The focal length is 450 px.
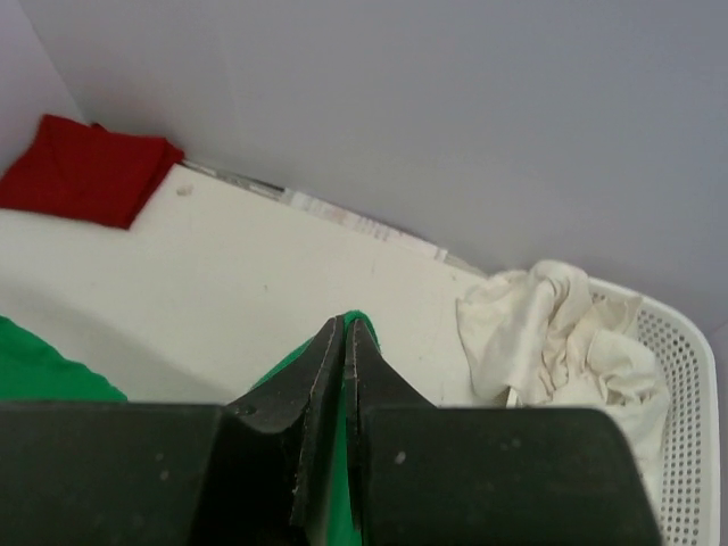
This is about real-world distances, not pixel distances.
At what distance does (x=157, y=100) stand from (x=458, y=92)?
0.548 meters

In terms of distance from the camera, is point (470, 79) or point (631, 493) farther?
point (470, 79)

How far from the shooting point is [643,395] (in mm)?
568

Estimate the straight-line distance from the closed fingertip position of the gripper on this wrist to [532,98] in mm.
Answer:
484

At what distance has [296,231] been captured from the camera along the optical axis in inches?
30.53

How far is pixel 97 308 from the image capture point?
2.205ft

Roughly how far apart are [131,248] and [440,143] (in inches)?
20.72

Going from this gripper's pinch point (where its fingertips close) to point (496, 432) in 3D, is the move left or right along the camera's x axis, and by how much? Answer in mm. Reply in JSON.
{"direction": "right", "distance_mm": 16}

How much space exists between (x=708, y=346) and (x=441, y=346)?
0.353m

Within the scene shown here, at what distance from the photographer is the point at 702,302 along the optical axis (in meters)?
0.638

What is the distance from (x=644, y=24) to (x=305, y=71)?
1.341 feet

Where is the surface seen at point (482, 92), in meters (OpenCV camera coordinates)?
(0.145, -0.229, 0.542)

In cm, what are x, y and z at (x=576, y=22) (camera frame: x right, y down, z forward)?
(21.4, -26.1, 44.5)

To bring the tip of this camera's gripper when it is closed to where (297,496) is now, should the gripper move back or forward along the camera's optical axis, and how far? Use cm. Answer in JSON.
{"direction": "back", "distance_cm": 9.0}

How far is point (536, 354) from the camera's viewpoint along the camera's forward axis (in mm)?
577

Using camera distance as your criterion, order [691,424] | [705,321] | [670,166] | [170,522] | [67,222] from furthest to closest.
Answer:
[67,222] → [705,321] → [691,424] → [670,166] → [170,522]

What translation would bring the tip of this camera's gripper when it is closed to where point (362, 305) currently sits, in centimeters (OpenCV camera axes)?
(0.3, 2.4, 55.0)

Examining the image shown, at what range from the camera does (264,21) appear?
1.933ft

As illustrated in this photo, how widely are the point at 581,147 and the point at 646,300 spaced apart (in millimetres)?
247

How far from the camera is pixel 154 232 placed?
2.490 feet

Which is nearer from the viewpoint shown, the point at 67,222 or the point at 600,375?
the point at 600,375

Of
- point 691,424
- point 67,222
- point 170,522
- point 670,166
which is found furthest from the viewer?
point 67,222

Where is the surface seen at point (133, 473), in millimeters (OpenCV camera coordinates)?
(-16, 14, 31)

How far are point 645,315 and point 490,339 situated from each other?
0.217 meters

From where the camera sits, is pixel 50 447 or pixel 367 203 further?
pixel 367 203

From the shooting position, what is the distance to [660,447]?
577mm

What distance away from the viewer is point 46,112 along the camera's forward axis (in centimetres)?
83.0
